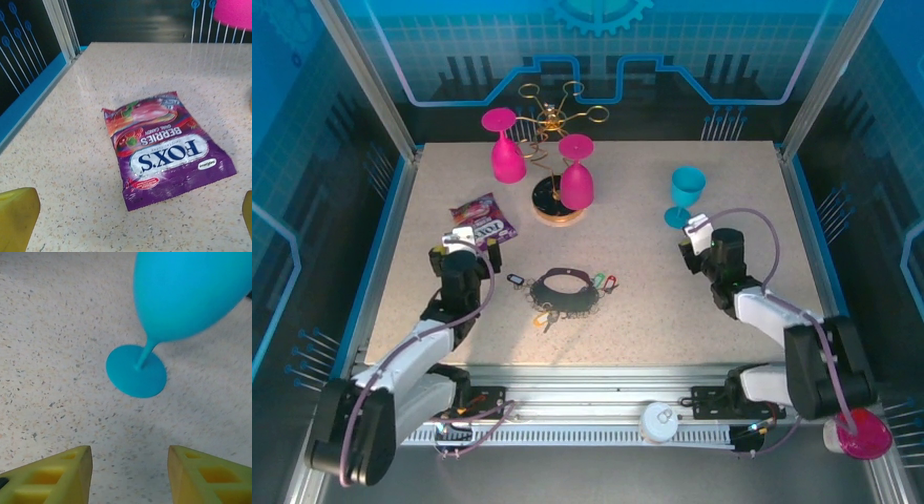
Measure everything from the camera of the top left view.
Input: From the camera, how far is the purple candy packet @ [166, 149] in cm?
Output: 24.7 cm
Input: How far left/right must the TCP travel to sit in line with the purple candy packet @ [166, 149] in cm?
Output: Right 3.1 cm
